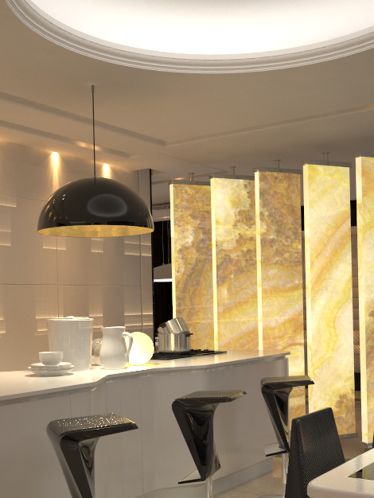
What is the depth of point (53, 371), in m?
4.026
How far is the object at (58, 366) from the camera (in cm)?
404.2
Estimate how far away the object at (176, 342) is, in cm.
537.2
